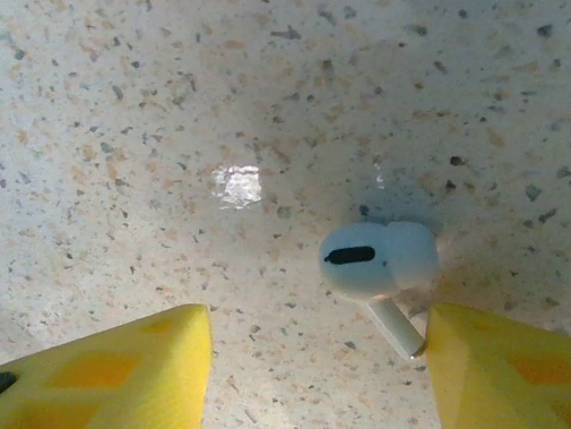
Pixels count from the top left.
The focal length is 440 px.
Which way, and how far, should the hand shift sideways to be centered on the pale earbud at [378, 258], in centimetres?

right: 1.1 cm

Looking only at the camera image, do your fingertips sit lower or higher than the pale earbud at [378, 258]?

lower

